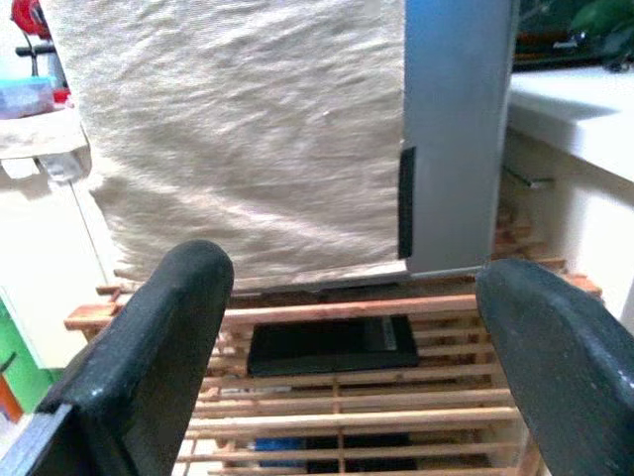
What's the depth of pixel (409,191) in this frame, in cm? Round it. 39 cm
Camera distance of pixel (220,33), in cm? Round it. 32 cm
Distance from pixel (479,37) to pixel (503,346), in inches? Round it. 12 in
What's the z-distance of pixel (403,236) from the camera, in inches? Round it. 16 in
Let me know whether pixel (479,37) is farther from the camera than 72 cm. no
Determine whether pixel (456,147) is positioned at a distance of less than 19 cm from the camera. no
